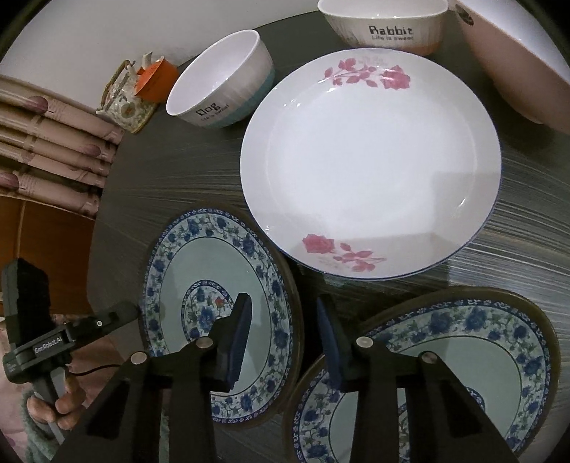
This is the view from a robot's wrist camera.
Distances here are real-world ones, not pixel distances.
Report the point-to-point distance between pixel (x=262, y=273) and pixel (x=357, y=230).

67mm

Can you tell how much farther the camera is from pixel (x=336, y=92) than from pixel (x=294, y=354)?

32mm

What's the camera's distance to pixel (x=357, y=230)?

128mm

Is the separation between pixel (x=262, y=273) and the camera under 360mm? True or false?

true

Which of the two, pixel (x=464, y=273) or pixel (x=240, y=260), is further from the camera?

pixel (x=240, y=260)

